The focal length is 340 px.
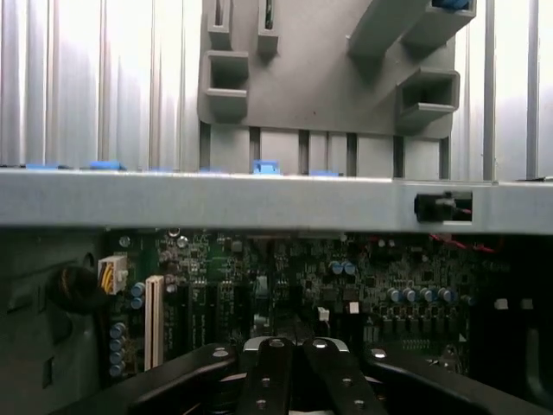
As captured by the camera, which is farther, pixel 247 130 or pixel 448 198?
pixel 247 130

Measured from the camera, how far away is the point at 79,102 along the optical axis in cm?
26.4

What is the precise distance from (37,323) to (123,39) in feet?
0.71

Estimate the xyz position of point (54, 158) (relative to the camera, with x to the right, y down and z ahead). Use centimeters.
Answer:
(-17.2, -4.1, 26.2)

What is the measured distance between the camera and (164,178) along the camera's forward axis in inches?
4.02

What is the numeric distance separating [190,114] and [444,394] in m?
0.25

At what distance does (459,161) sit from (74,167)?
0.31 meters

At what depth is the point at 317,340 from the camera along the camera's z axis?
0.381 ft

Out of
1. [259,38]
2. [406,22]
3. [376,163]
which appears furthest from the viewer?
[376,163]

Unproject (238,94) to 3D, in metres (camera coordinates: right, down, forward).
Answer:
(-0.026, -0.080, 0.233)

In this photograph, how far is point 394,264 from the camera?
0.26 m

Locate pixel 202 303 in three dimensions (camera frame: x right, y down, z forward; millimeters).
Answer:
(-54, 68, 252)

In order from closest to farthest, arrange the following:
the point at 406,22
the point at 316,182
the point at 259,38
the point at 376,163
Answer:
the point at 316,182
the point at 406,22
the point at 259,38
the point at 376,163

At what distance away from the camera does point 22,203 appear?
3.91 inches

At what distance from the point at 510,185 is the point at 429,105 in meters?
0.15

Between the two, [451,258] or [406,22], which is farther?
[451,258]

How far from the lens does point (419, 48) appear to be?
281 millimetres

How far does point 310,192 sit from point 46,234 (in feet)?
0.51

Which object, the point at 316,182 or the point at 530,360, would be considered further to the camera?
the point at 530,360

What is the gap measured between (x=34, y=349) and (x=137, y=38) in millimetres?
230

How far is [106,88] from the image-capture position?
266 millimetres

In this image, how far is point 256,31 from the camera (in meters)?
0.27

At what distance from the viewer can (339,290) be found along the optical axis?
0.26 m
